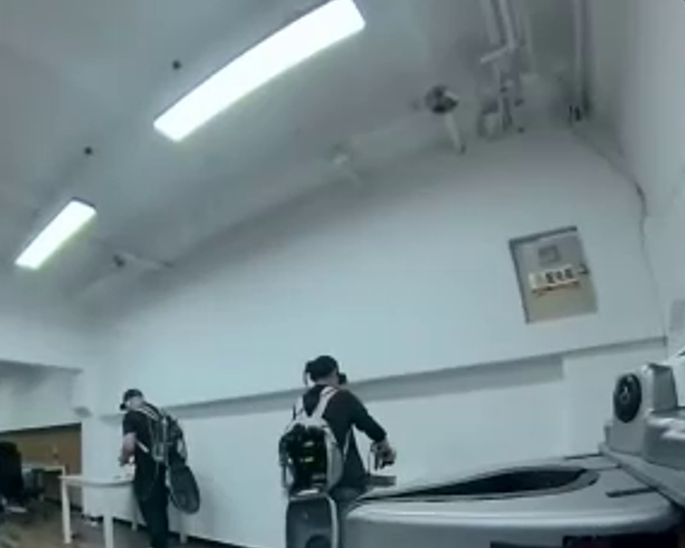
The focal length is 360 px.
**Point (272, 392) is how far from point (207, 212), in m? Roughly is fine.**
1.84m.

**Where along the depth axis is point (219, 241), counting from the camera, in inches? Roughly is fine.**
144in.

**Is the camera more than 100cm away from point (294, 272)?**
Yes.

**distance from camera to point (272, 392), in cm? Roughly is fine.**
291cm.

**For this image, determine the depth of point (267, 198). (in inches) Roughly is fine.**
136in.

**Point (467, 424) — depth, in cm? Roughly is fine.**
237cm.

